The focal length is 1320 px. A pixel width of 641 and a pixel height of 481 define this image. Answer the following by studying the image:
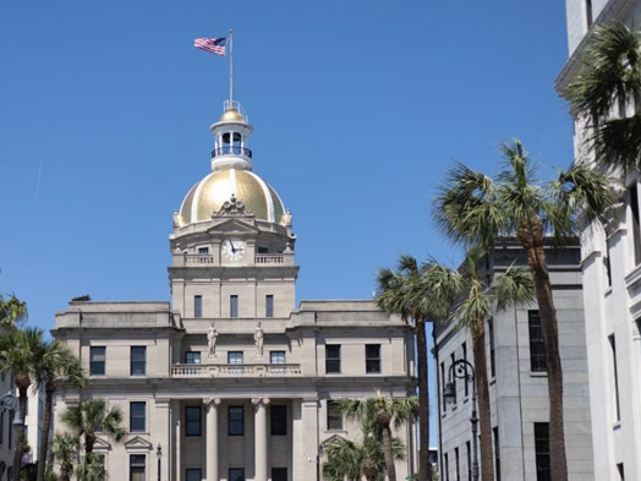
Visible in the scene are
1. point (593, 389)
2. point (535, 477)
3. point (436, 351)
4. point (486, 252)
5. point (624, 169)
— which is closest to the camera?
point (624, 169)

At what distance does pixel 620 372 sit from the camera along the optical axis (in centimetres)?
3908

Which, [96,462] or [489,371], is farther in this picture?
[96,462]

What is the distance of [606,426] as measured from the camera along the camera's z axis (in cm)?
4073

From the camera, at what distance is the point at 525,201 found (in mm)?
32895

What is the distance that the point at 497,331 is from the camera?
53.2 meters

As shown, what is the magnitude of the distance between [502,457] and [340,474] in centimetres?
2411

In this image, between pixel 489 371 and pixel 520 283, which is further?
pixel 489 371

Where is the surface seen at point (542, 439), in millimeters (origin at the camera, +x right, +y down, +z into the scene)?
(8801, 7909, 52616)

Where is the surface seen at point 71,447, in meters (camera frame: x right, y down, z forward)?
(-14.16, 11.77, 74.65)

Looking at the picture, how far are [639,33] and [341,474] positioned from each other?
171 ft

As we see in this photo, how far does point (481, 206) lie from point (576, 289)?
20.1m

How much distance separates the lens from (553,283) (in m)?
52.7

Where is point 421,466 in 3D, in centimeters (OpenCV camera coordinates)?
(376, 844, 4933)

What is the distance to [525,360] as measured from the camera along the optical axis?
53.0 meters

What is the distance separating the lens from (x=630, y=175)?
3840 cm

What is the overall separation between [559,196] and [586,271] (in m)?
10.7

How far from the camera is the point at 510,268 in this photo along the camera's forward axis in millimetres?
40893

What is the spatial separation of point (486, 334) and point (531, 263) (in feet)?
77.9

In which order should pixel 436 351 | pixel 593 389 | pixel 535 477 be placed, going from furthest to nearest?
1. pixel 436 351
2. pixel 535 477
3. pixel 593 389

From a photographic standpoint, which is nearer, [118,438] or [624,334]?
[624,334]

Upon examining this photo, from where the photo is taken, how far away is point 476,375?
134 feet

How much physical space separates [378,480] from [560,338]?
68.8 feet
